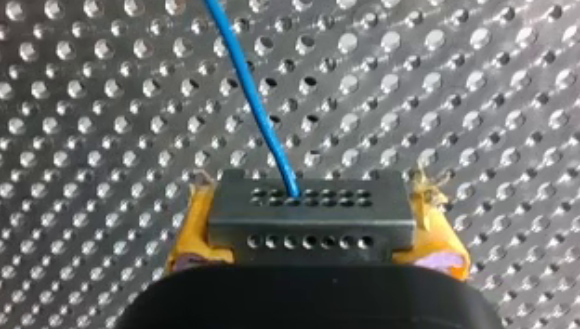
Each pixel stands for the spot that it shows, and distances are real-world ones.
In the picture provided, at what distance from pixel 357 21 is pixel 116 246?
19.9 centimetres

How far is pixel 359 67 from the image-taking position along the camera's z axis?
0.291 metres

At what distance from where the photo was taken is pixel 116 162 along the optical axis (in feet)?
1.089

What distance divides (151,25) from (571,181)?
9.47 inches

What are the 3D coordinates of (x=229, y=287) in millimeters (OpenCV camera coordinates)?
(-9, 19, 87)

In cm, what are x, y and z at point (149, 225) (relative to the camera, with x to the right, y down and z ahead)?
(-8.6, 3.8, 34.5)

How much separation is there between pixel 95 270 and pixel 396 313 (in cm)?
31.3

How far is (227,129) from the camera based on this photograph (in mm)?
316

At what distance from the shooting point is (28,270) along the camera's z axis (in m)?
0.367

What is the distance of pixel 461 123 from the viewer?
0.297 meters

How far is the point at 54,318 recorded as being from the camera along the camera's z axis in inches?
14.99

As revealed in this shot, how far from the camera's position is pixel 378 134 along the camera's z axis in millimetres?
307

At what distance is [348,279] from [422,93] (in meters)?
0.220

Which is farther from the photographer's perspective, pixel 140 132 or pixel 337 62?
pixel 140 132

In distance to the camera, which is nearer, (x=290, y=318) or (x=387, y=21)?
(x=290, y=318)

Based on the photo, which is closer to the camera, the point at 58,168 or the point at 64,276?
the point at 58,168

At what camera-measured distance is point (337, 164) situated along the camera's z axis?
0.318m
